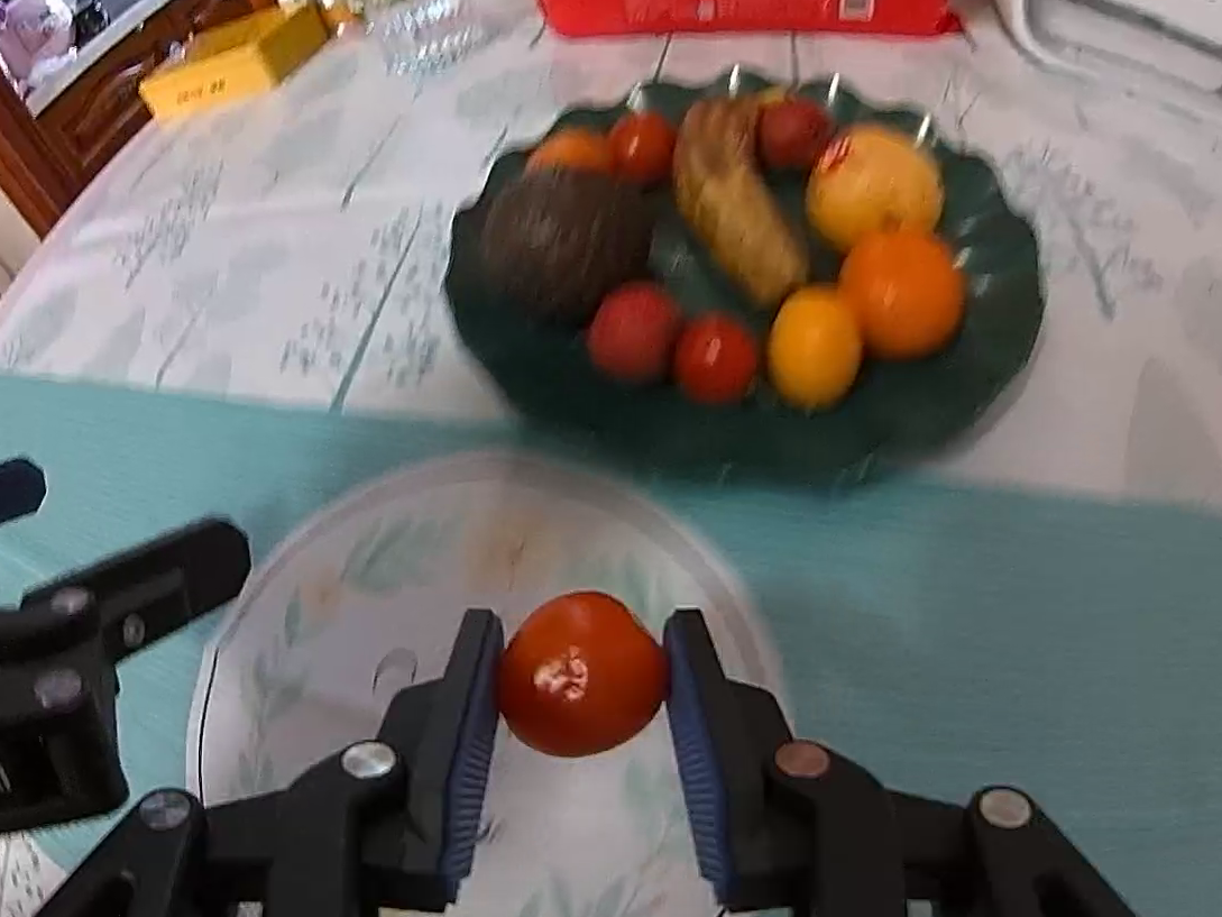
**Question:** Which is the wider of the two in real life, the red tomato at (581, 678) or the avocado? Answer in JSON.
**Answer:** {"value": "avocado"}

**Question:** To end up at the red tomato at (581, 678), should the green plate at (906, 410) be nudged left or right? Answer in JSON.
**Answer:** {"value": "left"}

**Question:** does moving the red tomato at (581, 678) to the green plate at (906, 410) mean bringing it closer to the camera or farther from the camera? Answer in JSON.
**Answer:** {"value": "farther"}

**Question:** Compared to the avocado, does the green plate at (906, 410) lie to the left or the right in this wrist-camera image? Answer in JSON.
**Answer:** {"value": "right"}

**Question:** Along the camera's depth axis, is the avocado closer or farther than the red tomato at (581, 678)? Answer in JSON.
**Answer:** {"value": "farther"}

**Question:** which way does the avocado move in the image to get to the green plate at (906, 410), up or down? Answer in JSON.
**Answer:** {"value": "down"}

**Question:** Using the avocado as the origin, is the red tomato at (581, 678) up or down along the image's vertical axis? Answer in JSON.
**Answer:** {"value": "down"}

